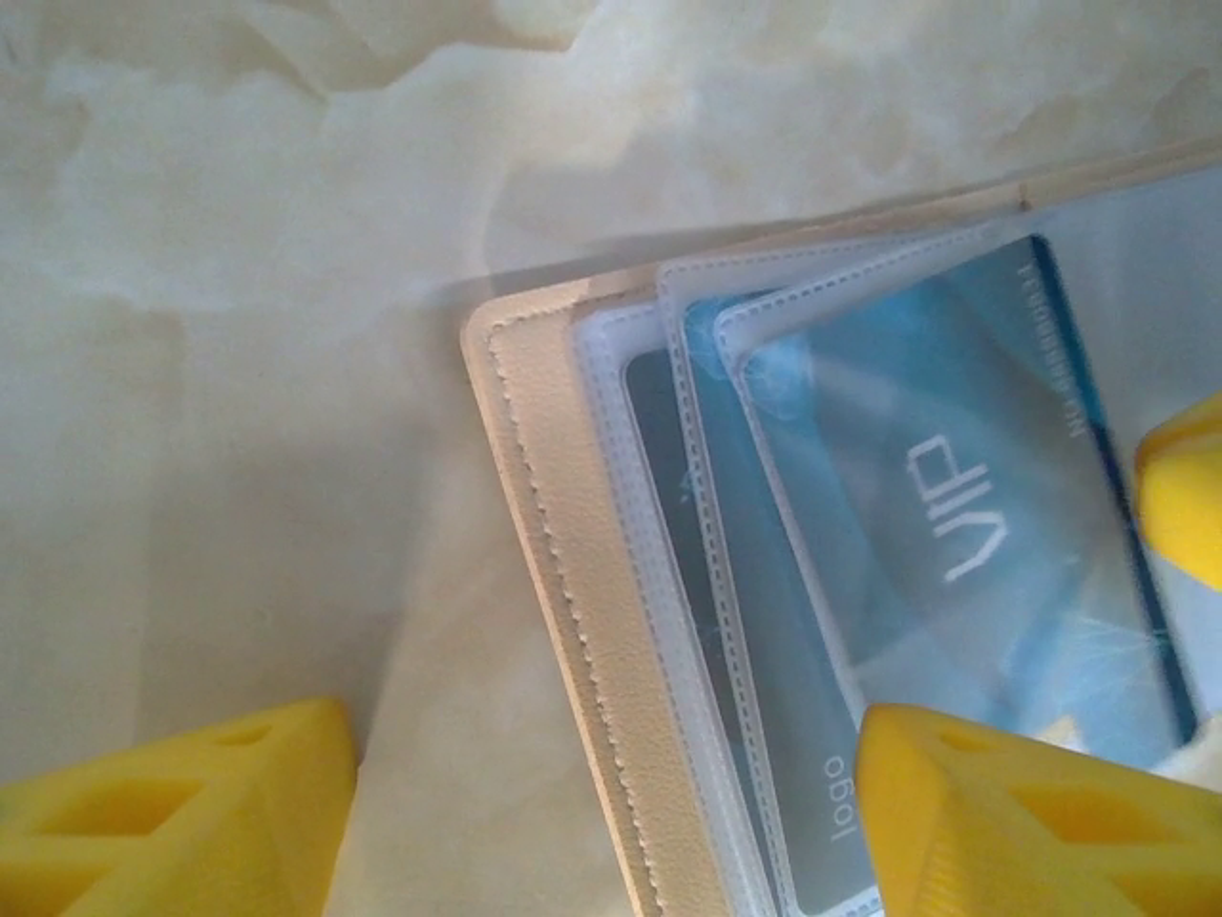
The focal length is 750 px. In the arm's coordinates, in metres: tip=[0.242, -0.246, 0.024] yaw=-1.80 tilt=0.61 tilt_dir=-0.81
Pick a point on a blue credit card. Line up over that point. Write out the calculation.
Blue credit card: pixel (955, 516)
Going straight down, the gripper lands at: (574, 714)
Offset right in the image ≈ 0.053 m
Offset up in the image ≈ 0.028 m
Image right, in the arm's axes = (cos(yaw), sin(yaw)) = (cos(-1.80), sin(-1.80)) = (-0.227, -0.974)
Image up, in the arm's axes = (-sin(yaw), cos(yaw)) = (0.974, -0.227)
Move = offset right · image right + offset up · image up = 0.053 · (-0.227, -0.974) + 0.028 · (0.974, -0.227) = (0.015, -0.058) m
Target = tip + move = (0.242, -0.246) + (0.015, -0.058) = (0.257, -0.304) m
Distance to move = √(0.015² + (-0.058)²) = 0.060 m
Lined up already (within 0.02 m)? 0.060 ≥ 0.02, so no
